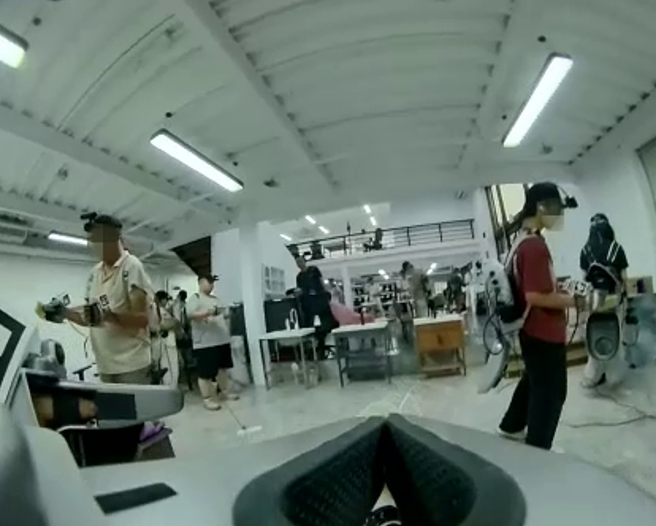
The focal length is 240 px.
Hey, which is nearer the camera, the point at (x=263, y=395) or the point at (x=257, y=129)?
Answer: the point at (x=257, y=129)
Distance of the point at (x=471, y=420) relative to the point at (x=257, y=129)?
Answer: about 3.27 m
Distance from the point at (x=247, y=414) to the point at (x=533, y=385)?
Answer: about 2.70 m
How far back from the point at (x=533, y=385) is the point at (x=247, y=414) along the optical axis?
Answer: about 1.57 m
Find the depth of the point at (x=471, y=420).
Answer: about 1.39 m
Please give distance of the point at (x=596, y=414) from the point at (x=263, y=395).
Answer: about 3.56 m
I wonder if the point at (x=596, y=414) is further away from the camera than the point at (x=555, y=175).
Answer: no
